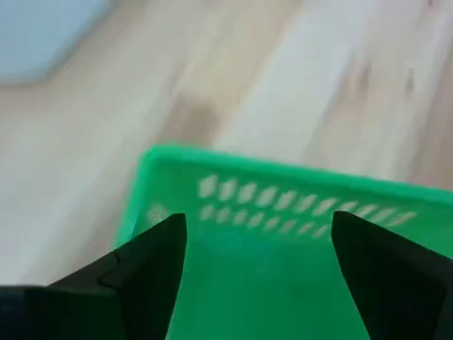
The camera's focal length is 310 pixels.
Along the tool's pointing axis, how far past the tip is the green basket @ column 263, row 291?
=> Approx. 1.2 centimeters.
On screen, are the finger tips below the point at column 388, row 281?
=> No.
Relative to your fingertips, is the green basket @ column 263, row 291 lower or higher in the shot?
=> Lower.
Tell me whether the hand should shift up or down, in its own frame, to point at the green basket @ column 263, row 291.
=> Down.
